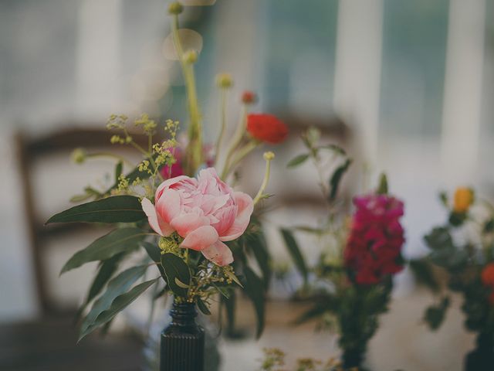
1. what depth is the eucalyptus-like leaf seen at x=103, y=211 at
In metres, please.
0.892m or so.
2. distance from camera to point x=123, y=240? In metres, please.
Around 0.953m.
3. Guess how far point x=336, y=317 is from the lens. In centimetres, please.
Around 112.7cm.
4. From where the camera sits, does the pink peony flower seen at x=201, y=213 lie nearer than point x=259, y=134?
yes
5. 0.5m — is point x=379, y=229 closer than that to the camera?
no
